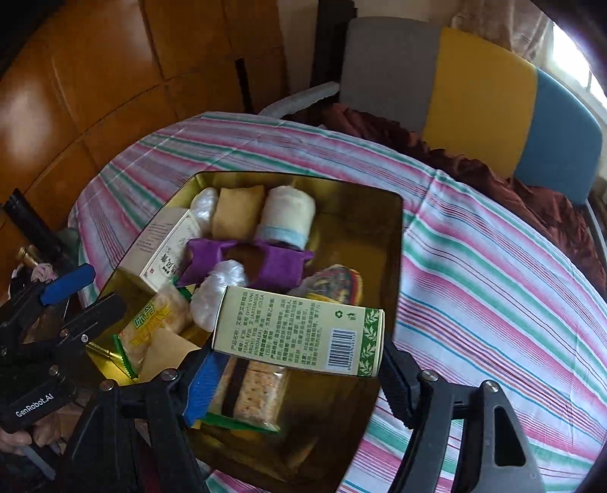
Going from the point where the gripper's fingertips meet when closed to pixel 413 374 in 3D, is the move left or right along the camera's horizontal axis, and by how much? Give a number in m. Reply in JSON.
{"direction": "right", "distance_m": 0.043}

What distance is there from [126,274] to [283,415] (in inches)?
8.49

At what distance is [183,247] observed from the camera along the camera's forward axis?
0.795ft

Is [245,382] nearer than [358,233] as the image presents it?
Yes

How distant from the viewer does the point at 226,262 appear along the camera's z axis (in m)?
0.213

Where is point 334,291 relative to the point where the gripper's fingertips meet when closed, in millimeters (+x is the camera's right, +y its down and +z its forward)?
(24, -17, 33)

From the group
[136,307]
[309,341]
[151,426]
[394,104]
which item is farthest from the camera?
[394,104]

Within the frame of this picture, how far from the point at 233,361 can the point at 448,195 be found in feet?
1.171

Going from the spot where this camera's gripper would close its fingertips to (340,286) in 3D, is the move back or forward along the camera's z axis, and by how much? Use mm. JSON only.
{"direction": "forward", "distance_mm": 35}

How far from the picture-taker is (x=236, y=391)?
151 millimetres

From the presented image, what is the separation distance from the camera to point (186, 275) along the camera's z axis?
0.727 feet

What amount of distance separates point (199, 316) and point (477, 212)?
0.381 metres

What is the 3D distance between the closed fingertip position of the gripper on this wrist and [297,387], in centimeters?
8.2

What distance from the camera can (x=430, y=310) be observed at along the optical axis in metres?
0.201

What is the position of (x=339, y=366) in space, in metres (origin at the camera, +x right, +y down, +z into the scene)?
(0.016, 0.041, 0.087)

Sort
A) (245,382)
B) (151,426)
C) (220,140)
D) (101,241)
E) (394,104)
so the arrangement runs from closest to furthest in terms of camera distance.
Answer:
(151,426) < (245,382) < (101,241) < (220,140) < (394,104)

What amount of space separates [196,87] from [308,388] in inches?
43.64

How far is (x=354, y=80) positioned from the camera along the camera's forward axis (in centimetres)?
69.0

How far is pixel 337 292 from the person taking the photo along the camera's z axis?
0.162 meters

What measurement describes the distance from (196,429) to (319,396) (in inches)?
4.59

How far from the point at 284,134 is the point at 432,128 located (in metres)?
0.596

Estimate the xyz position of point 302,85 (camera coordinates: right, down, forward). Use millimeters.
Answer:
(20, -1044, 1068)

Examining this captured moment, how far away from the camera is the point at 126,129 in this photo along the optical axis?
1.888 ft

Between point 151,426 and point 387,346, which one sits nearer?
point 151,426

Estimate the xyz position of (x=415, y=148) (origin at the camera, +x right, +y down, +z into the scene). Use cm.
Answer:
(23.2, -23.0, 37.9)

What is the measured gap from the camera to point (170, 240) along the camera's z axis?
22.2cm

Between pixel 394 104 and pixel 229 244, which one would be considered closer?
pixel 229 244
